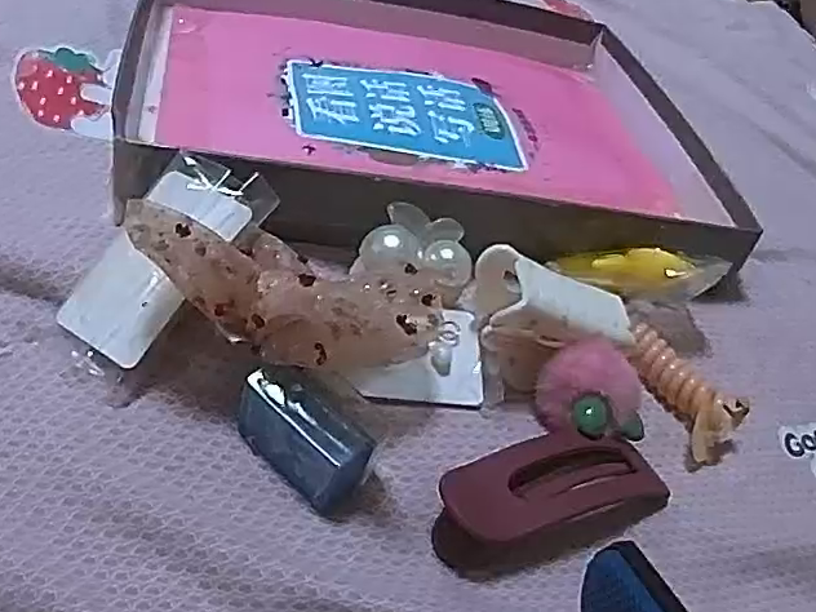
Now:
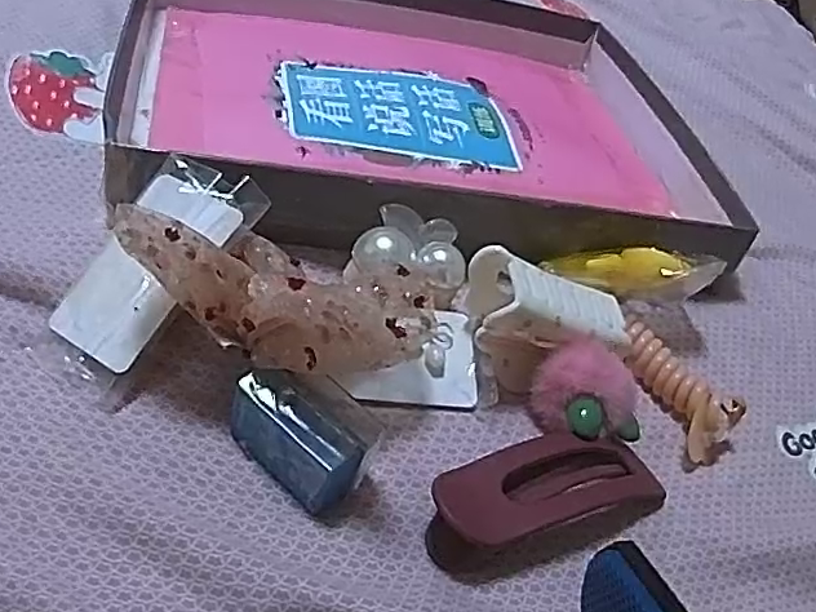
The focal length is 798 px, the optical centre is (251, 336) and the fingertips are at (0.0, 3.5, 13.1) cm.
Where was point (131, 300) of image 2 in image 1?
[139, 295]
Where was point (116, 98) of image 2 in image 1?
[124, 95]
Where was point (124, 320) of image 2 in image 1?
[133, 315]
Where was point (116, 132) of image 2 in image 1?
[125, 128]
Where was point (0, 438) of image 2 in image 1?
[8, 432]
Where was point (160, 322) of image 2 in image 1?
[169, 317]
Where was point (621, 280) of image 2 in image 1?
[627, 280]
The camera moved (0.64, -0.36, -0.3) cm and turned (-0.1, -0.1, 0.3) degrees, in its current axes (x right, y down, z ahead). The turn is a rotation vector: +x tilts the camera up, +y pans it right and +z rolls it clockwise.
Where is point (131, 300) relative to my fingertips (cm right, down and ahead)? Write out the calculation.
Match in image 1: (139, 295)
Lens distortion: too large to triangulate
Depth by eye ~ 27.2 cm
Right of the camera = (x - centre x) * depth / focal length = (131 - 251) * 27.2 / 798 = -4.1 cm
Down from the camera = (y - centre y) * depth / focal length = (300 - 336) * 27.2 / 798 = -1.2 cm
From the fingertips = (right, down, depth) - fingertips = (-4.1, -1.2, 27.2) - (0.0, 3.5, 13.1) = (-4.1, -4.7, 14.1) cm
Would the fingertips close on that exact spot? no
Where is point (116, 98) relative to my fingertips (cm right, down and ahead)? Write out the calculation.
Match in image 1: (124, 95)
Lens distortion: small
Without the rotation = (124, 95) rotated by (0.1, 0.1, -0.3) degrees = (124, 94)
Disparity in x = 124 - 116 = 8 px, too small to triangulate
Depth by eye ~ 33.1 cm
Right of the camera ~ -5.8 cm
Down from the camera ~ -10.3 cm
From the fingertips = (right, down, depth) - fingertips = (-5.8, -10.3, 33.1) - (0.0, 3.5, 13.1) = (-5.8, -13.8, 20.0) cm
Would the fingertips close on that exact spot? no
